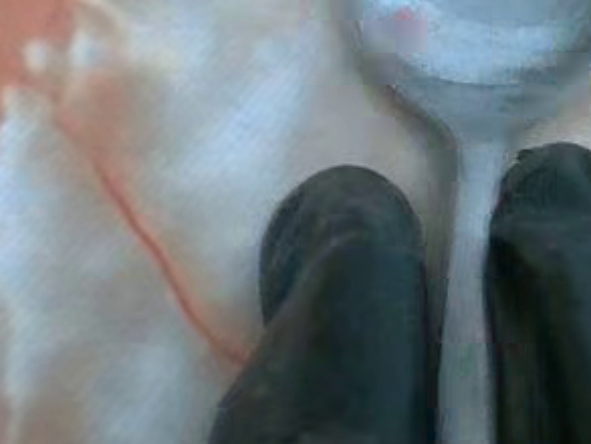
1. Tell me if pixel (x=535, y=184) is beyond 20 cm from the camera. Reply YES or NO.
NO
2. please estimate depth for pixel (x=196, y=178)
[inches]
4.4 in
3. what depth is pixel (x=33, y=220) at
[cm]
11.2 cm
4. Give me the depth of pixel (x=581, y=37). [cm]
12.1 cm
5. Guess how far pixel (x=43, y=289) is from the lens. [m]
0.106 m
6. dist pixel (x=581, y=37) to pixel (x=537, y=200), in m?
0.033 m
